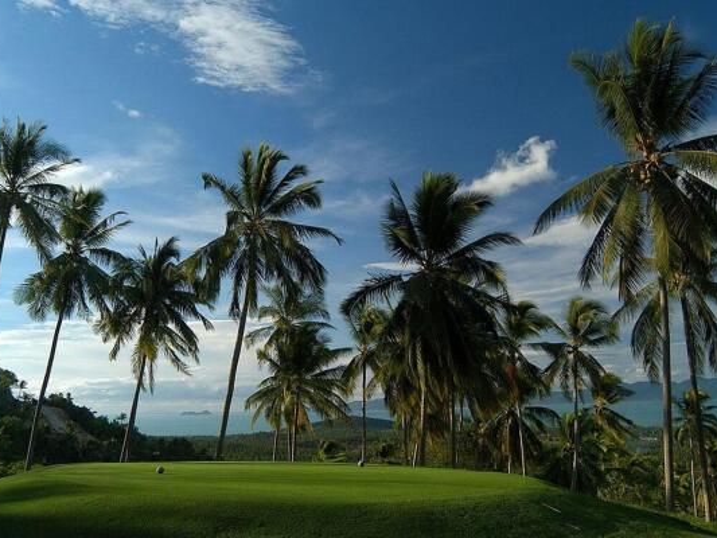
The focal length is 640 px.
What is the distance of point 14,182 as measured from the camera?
28107mm

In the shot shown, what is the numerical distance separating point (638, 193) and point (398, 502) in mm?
13049

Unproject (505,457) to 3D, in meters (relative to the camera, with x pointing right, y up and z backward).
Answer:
(10.66, -13.77, -47.10)

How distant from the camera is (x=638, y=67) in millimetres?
19344

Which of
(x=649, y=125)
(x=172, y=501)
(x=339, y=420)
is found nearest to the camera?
(x=172, y=501)

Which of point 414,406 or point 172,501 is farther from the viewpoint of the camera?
point 414,406

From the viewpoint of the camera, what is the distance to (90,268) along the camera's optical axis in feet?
105

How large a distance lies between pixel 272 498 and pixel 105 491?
300 centimetres

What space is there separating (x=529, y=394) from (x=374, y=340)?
1028 centimetres

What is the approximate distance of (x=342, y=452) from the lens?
5223 cm

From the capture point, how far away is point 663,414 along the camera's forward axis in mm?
20620

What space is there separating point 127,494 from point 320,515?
137 inches

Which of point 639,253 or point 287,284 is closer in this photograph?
point 639,253

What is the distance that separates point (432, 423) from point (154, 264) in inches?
746

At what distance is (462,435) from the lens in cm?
4763

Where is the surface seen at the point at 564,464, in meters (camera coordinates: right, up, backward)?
(15.17, -14.45, -47.81)

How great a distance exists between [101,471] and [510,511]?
9.63 metres

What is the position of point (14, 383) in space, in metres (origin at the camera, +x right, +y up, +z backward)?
(-41.93, -14.01, -77.55)

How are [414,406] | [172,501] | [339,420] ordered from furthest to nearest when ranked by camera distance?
[339,420], [414,406], [172,501]

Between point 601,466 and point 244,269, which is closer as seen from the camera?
point 244,269

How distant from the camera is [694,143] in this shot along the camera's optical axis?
62.8 ft

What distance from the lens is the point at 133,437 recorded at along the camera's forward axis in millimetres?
48727

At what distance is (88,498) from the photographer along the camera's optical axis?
10.7 m
